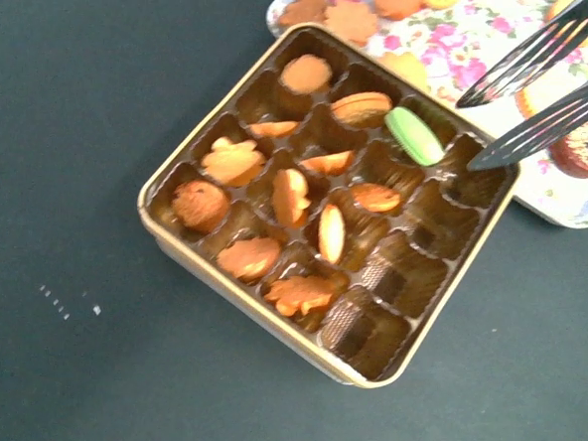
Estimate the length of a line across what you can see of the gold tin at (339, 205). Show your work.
Physical size ≈ 18.0 cm
Edge pixels: (210, 113), (454, 287)
Size in pixels = sqrt((454 - 210)^2 + (287 - 113)^2) = 300 px
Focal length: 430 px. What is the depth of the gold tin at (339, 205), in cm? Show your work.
Distance = focal length * physical size / size in pixels = 430 * 18.0 / 300 = 25.8 cm
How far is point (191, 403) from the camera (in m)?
0.276
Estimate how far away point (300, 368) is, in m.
0.284
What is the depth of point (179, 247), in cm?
24.5
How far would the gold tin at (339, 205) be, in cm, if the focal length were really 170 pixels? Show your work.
Distance = focal length * physical size / size in pixels = 170 * 18.0 / 300 = 10.2 cm
